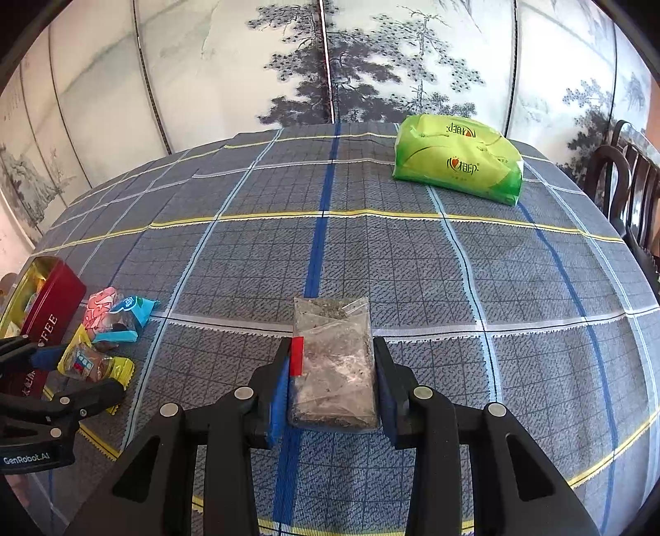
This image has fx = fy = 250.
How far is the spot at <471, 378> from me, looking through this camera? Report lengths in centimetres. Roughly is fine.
11
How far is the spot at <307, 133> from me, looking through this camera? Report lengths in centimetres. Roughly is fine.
37
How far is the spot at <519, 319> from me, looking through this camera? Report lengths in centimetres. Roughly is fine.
13
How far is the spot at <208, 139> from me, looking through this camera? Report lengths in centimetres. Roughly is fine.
56
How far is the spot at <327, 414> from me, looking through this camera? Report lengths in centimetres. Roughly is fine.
8
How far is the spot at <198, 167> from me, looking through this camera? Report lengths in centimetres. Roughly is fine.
33
